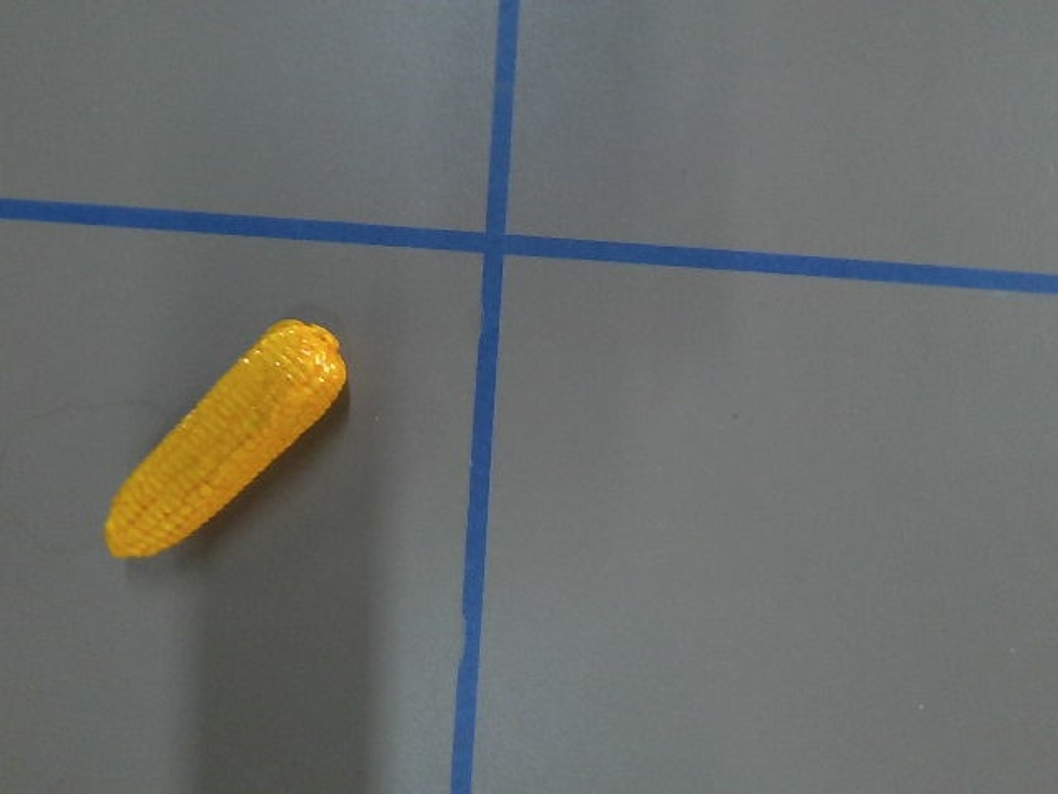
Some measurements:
<question>I need the length of the corn. Give it in millimeters. Roughly is fine. Leave out the unit.</question>
<answer>136</answer>
<question>Can you estimate how wide the corn actually is? Give it in millimeters. Roughly is fine. Leave out the unit.</question>
<answer>41</answer>
<question>What's the depth to the corn? Give it in millimeters. Roughly is fine. Leave out the unit.</question>
<answer>330</answer>
